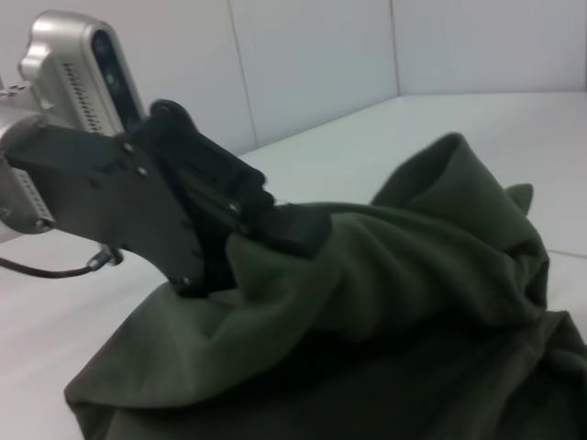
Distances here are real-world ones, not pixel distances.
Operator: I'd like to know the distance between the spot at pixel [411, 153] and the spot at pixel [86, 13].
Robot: 494 millimetres
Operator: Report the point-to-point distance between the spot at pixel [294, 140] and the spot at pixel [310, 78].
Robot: 135 millimetres
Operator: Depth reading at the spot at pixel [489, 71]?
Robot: 1060 millimetres
